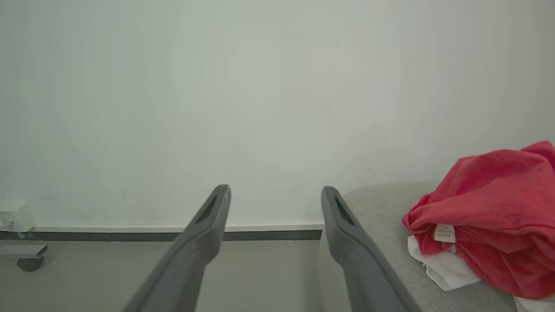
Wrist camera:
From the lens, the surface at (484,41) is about 52.6 cm away.
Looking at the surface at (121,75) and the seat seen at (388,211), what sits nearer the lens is the seat seen at (388,211).
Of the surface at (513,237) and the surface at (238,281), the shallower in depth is the surface at (513,237).
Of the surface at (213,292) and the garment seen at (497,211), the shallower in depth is the garment seen at (497,211).
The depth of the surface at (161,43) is 55.7 cm.
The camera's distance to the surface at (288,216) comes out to 72.8 cm.
